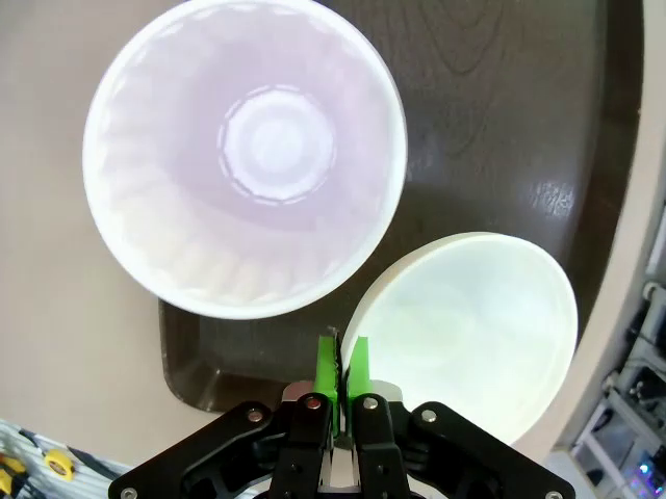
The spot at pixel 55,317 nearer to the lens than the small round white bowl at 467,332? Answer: no
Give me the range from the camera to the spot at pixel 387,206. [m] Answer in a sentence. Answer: The camera sees the spot at pixel 387,206 at a depth of 0.105 m.
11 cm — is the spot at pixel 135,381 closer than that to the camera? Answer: no
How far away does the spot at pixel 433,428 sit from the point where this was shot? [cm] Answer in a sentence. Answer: The depth of the spot at pixel 433,428 is 9.0 cm.
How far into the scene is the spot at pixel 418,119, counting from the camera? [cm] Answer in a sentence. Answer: From the lens, the spot at pixel 418,119 is about 20.0 cm away.
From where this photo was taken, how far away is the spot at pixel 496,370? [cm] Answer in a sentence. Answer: The spot at pixel 496,370 is at a depth of 16.5 cm.
